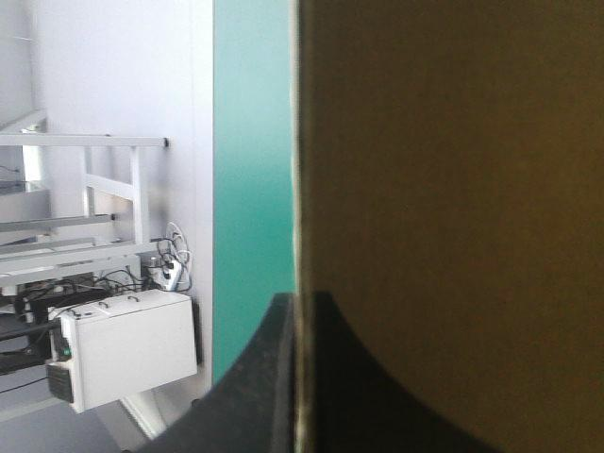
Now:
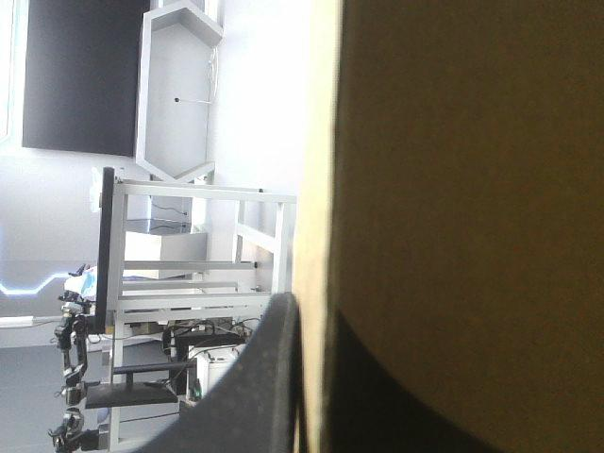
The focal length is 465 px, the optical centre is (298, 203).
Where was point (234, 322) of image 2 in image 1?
[96, 278]
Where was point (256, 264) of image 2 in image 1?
[113, 216]
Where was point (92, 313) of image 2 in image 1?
out of view
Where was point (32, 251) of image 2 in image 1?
out of view
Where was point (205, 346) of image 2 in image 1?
[67, 305]
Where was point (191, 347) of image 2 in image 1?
[50, 309]
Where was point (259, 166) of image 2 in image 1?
[102, 109]
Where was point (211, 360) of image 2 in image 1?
[78, 317]
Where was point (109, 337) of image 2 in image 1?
out of view
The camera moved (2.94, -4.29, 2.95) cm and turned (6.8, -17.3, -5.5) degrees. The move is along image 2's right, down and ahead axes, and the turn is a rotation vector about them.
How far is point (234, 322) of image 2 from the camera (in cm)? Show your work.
Match in image 1: (96, 278)
Lens distortion: small
Without the rotation = (96, 278) rotated by (-6.8, 17.3, 5.5) degrees = (237, 315)
Parallax in y = 315 - 322 = -7 px, too small to triangulate
Depth by eye ~ 310.5 cm
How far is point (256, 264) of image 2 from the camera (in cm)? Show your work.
Match in image 1: (113, 216)
Lens distortion: small
Without the rotation = (113, 216) rotated by (-6.8, 17.3, 5.5) degrees = (258, 259)
Parallax in y = 259 - 264 = -5 px, too small to triangulate
Depth by eye ~ 359.6 cm
